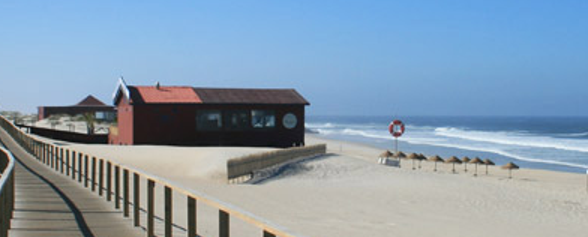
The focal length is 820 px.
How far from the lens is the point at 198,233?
13.0 meters

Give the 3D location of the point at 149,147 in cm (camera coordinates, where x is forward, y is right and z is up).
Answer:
(3386, -587, -121)

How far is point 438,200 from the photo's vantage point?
2064cm

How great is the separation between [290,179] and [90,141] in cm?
1873

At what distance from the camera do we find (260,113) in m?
37.4

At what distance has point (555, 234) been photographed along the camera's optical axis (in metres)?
15.6

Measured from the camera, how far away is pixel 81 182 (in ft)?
57.4

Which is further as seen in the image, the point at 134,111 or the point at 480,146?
the point at 480,146

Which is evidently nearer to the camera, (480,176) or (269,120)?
(480,176)

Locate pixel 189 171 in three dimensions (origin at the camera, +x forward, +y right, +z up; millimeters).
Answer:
(27445, -3435, -1775)

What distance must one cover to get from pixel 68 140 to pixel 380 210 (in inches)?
1060

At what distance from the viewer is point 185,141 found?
36.8m

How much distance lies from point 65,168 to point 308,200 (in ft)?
20.7

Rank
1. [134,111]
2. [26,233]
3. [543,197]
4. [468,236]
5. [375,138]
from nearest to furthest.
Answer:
[26,233] → [468,236] → [543,197] → [134,111] → [375,138]

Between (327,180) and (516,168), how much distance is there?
10.6 meters

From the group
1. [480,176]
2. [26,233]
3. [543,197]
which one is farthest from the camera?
[480,176]

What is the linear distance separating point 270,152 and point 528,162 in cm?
2102

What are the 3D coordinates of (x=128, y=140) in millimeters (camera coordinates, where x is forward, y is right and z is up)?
(36970, -7321, -983)

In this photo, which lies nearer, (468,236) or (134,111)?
(468,236)

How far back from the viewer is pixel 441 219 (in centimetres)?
1712

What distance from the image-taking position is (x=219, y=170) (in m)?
26.0

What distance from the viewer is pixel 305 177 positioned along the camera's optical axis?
25.4m

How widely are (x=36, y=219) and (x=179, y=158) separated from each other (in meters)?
19.1
